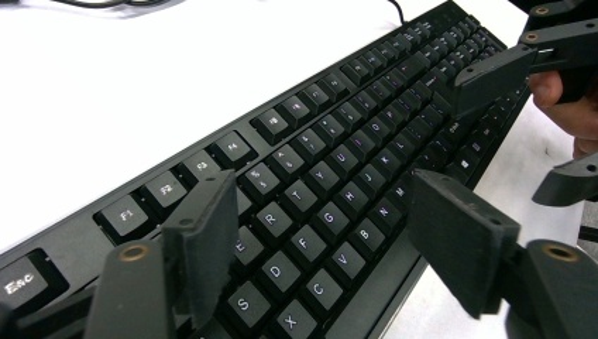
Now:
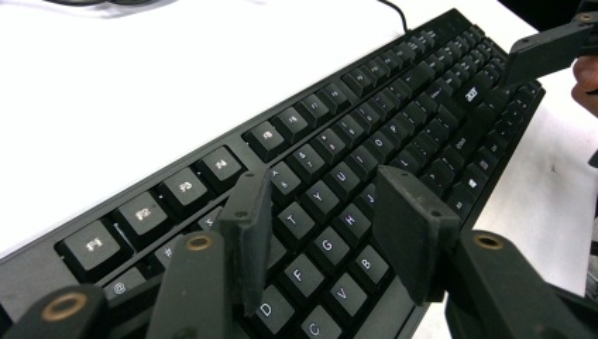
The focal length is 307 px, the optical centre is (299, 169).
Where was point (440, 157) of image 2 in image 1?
[434, 140]
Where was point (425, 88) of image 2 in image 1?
[420, 76]
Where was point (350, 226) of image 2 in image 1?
[350, 201]
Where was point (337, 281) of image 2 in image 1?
[338, 249]
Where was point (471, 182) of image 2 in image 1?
[464, 163]
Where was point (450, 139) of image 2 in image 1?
[444, 123]
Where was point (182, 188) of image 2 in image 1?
[199, 167]
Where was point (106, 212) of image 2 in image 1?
[134, 188]
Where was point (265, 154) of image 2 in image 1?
[271, 138]
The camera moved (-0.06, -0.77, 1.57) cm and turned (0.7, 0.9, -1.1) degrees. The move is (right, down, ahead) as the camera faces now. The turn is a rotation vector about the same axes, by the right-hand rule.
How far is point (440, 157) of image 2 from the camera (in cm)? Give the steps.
Match in image 1: (434, 140)
Lens distortion: small
Corrected for the turn = (434, 140) rotated by (-0.7, -0.9, 1.1) degrees = (429, 146)
Disparity in x = 429 - 440 = -11 px
Pixels from centre = 429 - 299 = 130 px
Depth = (focal length * move right - pixels from centre * move ahead) / disparity = (307 * (-0.06) - 130 * 1.57) / (-11) = (-18.42 - 204.1) / (-11) = -222.52 / (-11) = 20.2 cm
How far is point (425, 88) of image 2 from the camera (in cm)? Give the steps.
Match in image 1: (420, 76)
Lens distortion: small
Corrected for the turn = (420, 76) rotated by (-0.7, -0.9, 1.1) degrees = (416, 83)
Disparity in x = 416 - 425 = -9 px, too small to triangulate
Estimated depth ≈ 23.3 cm
